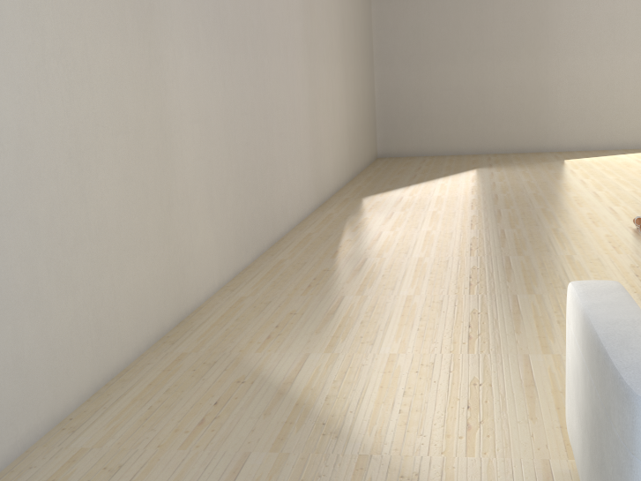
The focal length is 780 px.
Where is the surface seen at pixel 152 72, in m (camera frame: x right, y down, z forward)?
(-0.76, -0.76, 3.59)

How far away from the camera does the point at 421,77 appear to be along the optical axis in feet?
37.1

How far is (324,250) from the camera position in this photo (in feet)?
17.5

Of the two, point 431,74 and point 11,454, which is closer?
point 11,454

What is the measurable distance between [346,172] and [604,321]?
283 inches

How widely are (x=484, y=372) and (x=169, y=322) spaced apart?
1.55m

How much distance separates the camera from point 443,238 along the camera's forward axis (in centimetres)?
548

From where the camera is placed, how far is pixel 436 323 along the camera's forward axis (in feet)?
11.8

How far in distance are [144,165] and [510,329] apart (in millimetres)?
1769

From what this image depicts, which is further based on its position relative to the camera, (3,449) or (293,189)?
(293,189)

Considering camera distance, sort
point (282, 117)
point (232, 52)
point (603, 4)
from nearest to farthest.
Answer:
point (232, 52), point (282, 117), point (603, 4)

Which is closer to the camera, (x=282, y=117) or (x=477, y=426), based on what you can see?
(x=477, y=426)

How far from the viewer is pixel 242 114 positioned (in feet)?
16.1

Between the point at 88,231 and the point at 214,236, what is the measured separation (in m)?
1.43

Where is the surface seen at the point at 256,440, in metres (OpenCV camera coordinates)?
(-0.20, 0.64, 2.50)

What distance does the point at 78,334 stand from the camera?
9.47ft

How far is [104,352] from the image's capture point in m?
3.08

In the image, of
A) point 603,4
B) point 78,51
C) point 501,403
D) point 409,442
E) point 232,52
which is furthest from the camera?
point 603,4

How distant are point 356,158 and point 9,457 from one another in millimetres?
7452

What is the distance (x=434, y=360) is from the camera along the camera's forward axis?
3110 millimetres

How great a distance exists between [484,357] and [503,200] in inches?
162

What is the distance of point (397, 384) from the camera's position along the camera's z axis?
9.48ft

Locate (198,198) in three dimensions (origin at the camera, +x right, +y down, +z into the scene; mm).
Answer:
(-637, -222, 4136)
